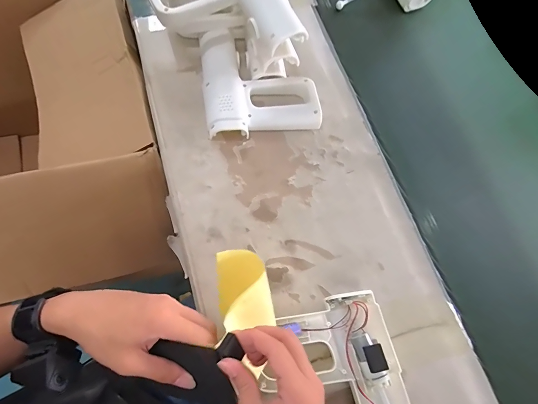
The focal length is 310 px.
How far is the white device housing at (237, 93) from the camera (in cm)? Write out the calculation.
Opposite edges: (202, 86), (315, 86)
True size ~ 18.9 cm
Size in the image = 315 - 202 = 113 px
Distance = focal length * true size / size in the image = 310 * 18.9 / 113 = 51.8 cm
